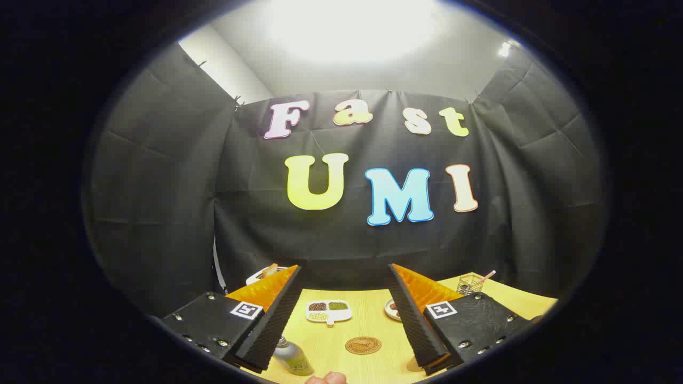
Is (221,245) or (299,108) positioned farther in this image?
(299,108)

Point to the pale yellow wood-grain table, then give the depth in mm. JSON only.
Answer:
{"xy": [368, 320], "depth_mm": 426}

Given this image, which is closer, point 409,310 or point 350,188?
point 409,310

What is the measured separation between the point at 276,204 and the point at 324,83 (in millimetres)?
1886

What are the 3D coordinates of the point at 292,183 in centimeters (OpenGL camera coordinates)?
(-26.5, 8.6, -80.6)

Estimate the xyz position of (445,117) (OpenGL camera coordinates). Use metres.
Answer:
(0.640, 0.612, -0.889)

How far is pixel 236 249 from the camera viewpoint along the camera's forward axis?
75.3 cm

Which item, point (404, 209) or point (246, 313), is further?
point (404, 209)

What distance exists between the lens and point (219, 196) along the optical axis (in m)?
0.799

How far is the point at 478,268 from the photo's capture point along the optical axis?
72.2 centimetres

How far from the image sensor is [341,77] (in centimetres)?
158.1

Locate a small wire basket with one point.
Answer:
[469, 284]

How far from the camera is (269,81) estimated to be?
1600 mm

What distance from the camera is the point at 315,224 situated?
30.53 inches

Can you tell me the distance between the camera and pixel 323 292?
2.187 ft

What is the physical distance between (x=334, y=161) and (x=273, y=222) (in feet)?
1.470

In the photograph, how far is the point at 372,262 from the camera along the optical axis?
74.6 cm

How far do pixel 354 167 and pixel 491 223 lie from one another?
86.6cm

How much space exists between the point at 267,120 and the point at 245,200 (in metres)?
0.568
